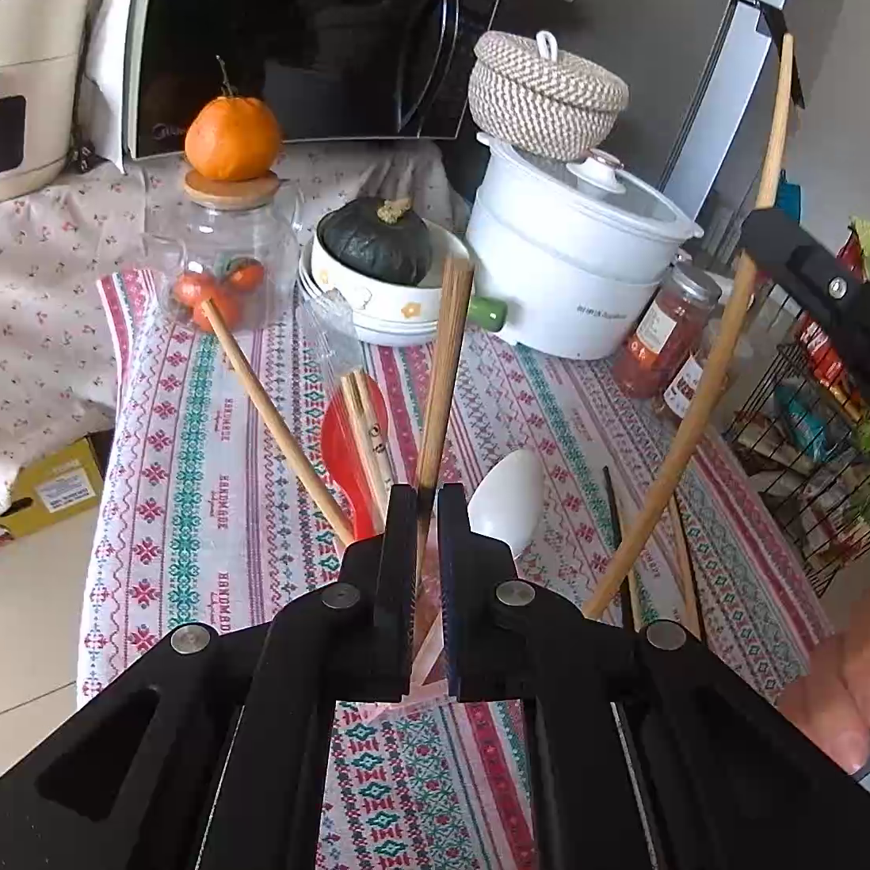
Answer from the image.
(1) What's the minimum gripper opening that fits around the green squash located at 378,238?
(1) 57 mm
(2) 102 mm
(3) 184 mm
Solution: (2)
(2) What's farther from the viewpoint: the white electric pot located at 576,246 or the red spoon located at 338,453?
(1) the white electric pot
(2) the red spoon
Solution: (1)
